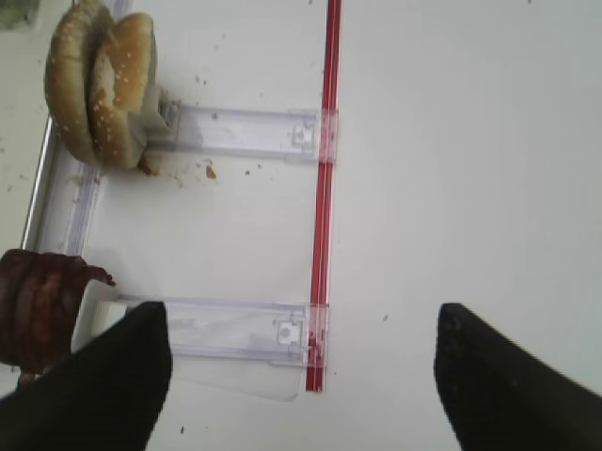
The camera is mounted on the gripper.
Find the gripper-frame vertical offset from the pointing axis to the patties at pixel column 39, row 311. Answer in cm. It's 5.9 cm down.
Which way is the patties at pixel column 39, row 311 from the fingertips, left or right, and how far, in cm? Something like 13.3 cm to the left.
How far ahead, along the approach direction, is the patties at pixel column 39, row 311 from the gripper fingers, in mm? The patties at pixel column 39, row 311: 101 mm.
